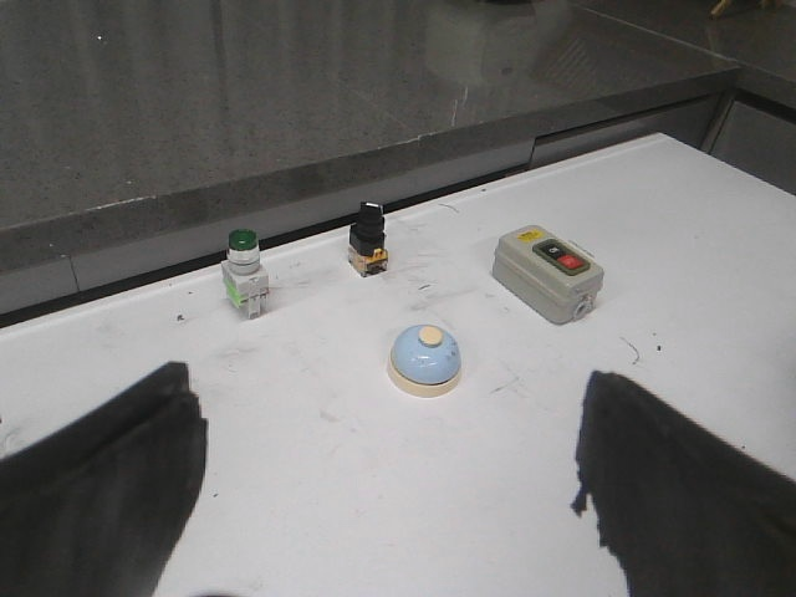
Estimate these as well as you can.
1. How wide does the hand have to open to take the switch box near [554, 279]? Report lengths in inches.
Approximately 2.8 inches.
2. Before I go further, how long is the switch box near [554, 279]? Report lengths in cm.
11.3 centimetres.
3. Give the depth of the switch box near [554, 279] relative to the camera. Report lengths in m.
I'd say 0.574 metres.
